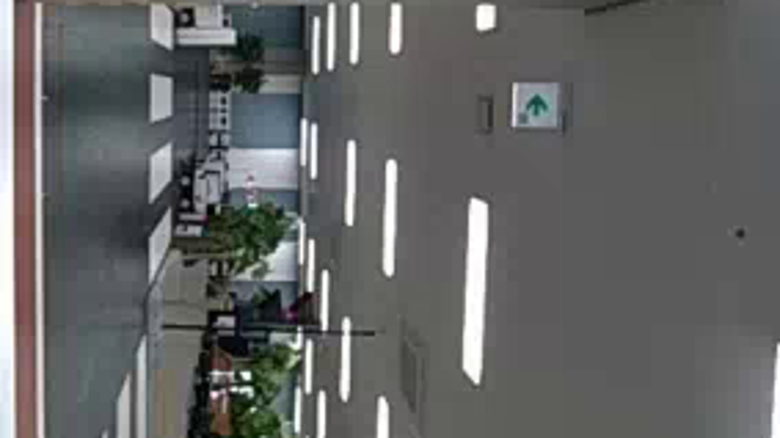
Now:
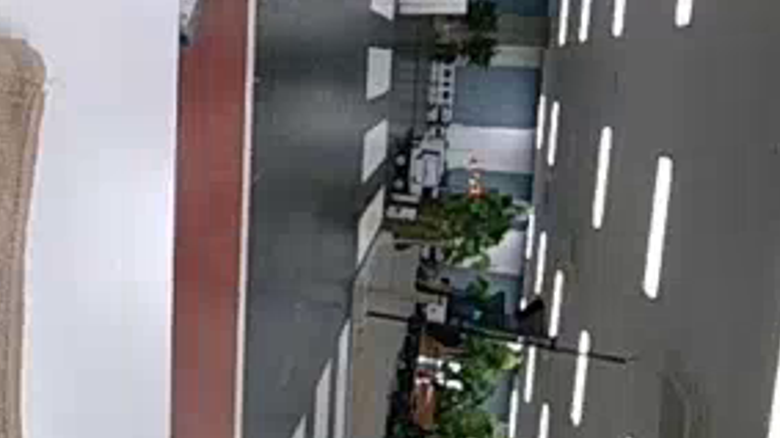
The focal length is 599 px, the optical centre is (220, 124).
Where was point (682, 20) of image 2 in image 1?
[395, 49]
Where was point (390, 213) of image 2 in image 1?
[177, 231]
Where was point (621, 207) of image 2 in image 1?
[365, 206]
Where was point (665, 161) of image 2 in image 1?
[391, 162]
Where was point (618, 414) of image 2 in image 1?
[373, 379]
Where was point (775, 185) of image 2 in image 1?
[457, 171]
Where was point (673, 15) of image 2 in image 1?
[388, 44]
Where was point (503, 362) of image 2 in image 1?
[285, 361]
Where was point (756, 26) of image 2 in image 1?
[439, 52]
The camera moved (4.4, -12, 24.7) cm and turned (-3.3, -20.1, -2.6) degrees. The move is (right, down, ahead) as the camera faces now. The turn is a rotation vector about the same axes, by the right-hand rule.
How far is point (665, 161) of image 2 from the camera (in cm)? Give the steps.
In image 1: (391, 162)
Lens distortion: small
Without the rotation = (391, 162) rotated by (3.3, 20.1, 2.6) degrees = (653, 146)
Disparity in y = 146 - 161 = -15 px
Pixels from centre = 146 - 124 = 22 px
Depth = (focal length * move down - pixels from centre * move ahead) / disparity = (599 * (-12) - 22 * 24.7) / (-15) = (-7188 - 543.4) / (-15) = -7731.4 / (-15) = 515.4 cm
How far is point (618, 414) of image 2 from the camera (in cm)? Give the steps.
In image 1: (373, 379)
Lens distortion: small
Without the rotation = (373, 379) rotated by (3.3, 20.1, 2.6) degrees = (609, 390)
Disparity in y = 390 - 414 = -24 px
Pixels from centre = 390 - 124 = 266 px
Depth = (focal length * move down - pixels from centre * move ahead) / disparity = (599 * (-12) - 266 * 24.7) / (-24) = (-7188 - 6570.2) / (-24) = -13758.2 / (-24) = 573.3 cm
